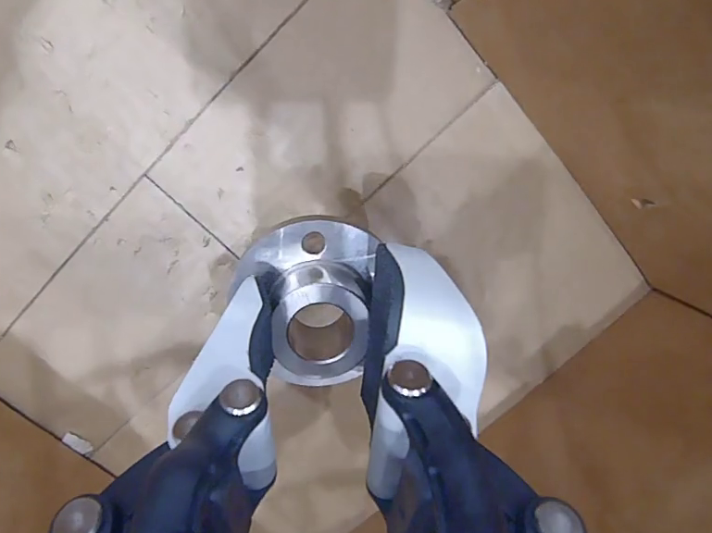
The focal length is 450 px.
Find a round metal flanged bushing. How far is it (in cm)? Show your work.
Position in the image: (316, 267)
Edges: (291, 383), (311, 217)
Apparent span = √((311 − 291)² + (383 − 217)²) = 167 px
True span ≈ 5.0 cm
Distance = focal length × true span ÷ apparent span = 450 × 5.0 ÷ 167 = 13.5 cm
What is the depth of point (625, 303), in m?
0.19
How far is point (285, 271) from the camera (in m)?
0.13
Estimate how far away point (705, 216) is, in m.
0.12
